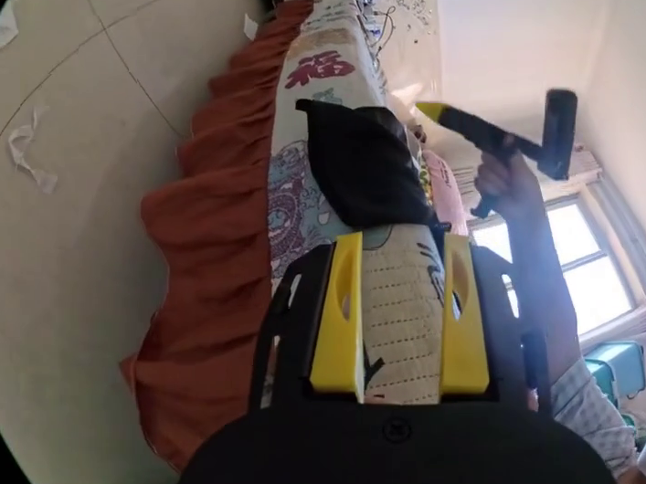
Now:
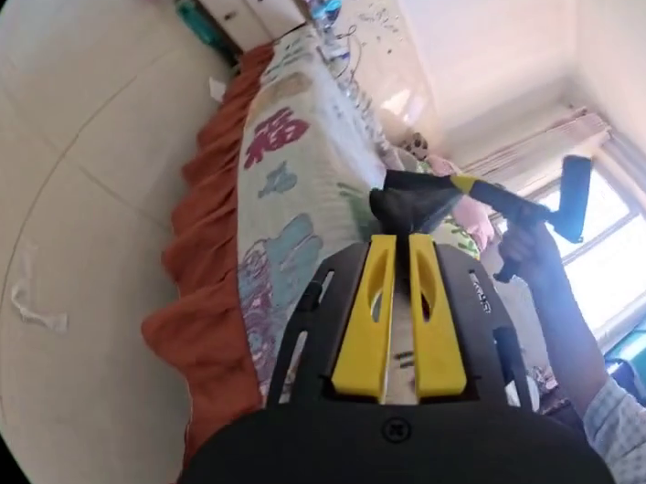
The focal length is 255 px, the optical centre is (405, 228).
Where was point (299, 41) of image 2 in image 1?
[341, 5]
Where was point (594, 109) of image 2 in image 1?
[589, 148]
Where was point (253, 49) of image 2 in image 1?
[292, 1]
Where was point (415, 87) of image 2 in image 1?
[428, 83]
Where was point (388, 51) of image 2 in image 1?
[415, 41]
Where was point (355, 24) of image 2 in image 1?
[394, 6]
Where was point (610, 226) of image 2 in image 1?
[578, 258]
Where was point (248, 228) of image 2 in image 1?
[285, 132]
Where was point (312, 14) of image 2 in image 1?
out of view
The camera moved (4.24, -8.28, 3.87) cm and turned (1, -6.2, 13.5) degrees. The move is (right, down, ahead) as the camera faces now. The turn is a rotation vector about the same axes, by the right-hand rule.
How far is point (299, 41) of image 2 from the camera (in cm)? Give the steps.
Same point in image 1: (341, 5)
Lens distortion: too large to triangulate
Depth ≈ 79.3 cm
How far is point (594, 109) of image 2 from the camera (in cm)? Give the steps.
Same point in image 1: (589, 148)
Lens distortion: too large to triangulate
Depth ≈ 231.7 cm
